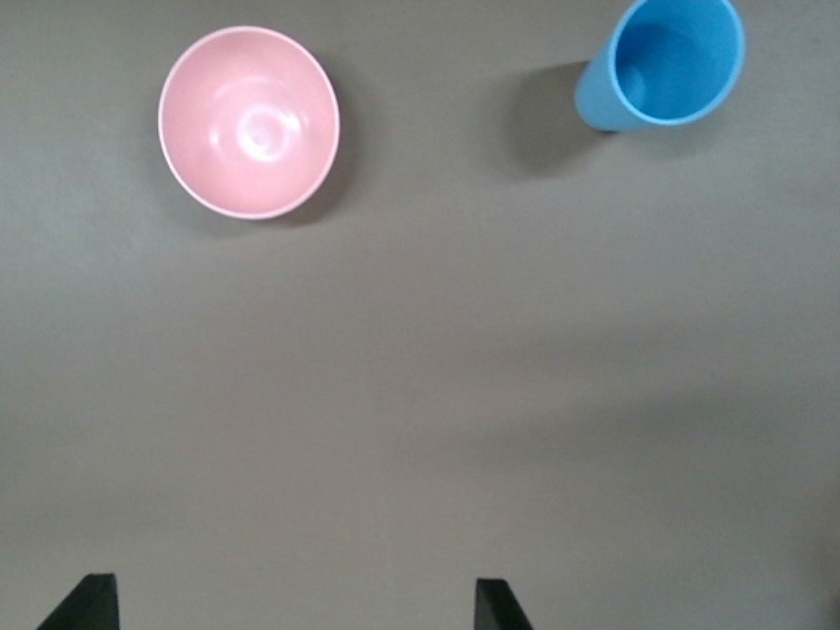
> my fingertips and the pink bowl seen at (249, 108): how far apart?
Around 42.3 cm, I'd say.
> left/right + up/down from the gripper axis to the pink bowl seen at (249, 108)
Shift 6.0 cm to the left and 23.1 cm up.
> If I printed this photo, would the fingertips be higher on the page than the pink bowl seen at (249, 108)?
No.
